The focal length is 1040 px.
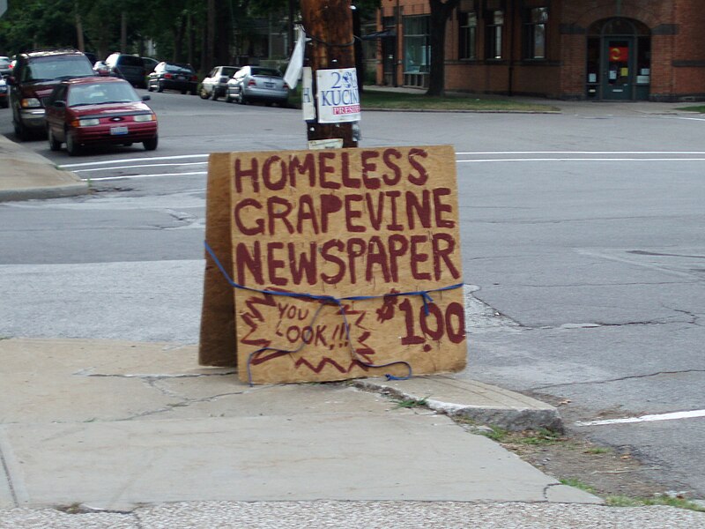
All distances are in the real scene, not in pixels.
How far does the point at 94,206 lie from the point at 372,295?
33.8 feet

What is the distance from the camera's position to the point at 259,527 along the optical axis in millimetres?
4234

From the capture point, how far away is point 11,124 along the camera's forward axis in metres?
33.0

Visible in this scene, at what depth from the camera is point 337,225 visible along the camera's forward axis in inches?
254

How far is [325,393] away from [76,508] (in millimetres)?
2149

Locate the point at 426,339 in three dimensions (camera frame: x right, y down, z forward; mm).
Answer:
(466, 472, 6574)

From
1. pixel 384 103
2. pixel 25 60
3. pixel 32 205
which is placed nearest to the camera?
pixel 32 205

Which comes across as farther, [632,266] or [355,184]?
[632,266]

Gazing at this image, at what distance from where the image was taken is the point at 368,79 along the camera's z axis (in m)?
65.2

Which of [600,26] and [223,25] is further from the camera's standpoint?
[223,25]

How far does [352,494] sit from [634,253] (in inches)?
292

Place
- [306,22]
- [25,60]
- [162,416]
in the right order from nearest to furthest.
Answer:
[162,416]
[306,22]
[25,60]

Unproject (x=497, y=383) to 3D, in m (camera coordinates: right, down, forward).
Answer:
(0.95, 0.78, 6.81)

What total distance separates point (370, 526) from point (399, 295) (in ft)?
8.01

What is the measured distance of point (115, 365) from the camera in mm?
6992

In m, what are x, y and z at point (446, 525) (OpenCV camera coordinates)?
(0.39, 1.08, 4.30)

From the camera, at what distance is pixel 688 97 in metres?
41.3

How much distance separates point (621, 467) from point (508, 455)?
2.03ft

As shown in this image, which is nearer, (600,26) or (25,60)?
(25,60)

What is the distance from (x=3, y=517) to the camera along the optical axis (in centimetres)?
428

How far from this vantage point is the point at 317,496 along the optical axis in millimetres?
4590

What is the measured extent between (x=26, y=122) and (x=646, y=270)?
20.5m

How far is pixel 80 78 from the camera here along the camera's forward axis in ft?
79.9
